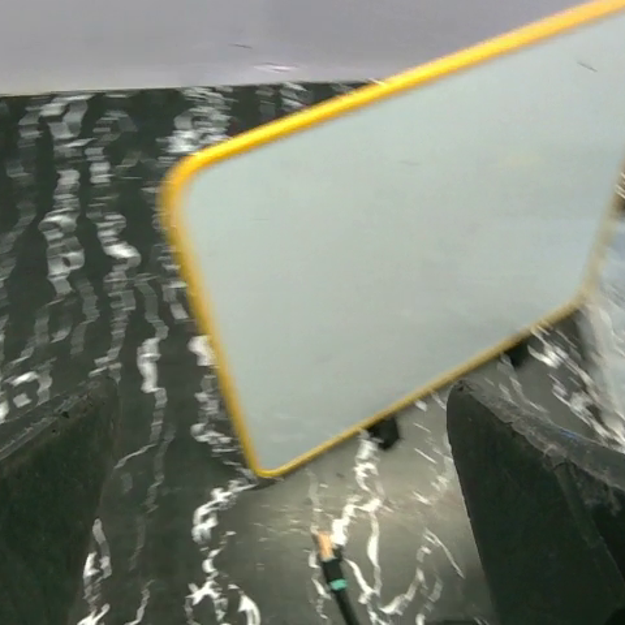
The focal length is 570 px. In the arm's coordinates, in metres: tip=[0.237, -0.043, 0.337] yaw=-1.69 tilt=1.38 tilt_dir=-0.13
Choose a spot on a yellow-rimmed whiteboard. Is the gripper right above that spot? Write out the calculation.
Yellow-rimmed whiteboard: at (387, 227)
Spot straight below the gripper: (262, 541)
Error right in the image ≈ 0.066 m
Error up in the image ≈ 0.147 m
Image right, in the arm's axes = (cos(yaw), sin(yaw)) = (cos(-1.69), sin(-1.69)) = (-0.119, -0.993)
Image up, in the arm's axes = (-sin(yaw), cos(yaw)) = (0.993, -0.119)
Move = error right * image right + error up * image up = 0.066 * (-0.119, -0.993) + 0.147 * (0.993, -0.119) = (0.138, -0.083) m
Target = tip + move = (0.237, -0.043) + (0.138, -0.083) = (0.375, -0.126) m
Length of the move = sqrt(0.138^2 + (-0.083)^2) = 0.161 m
Lined up (within 0.02 m)? 0.161 >= 0.02, so no
